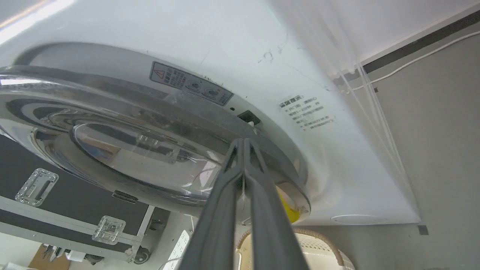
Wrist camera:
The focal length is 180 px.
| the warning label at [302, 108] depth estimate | 16 cm |
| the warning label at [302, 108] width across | 3 cm |
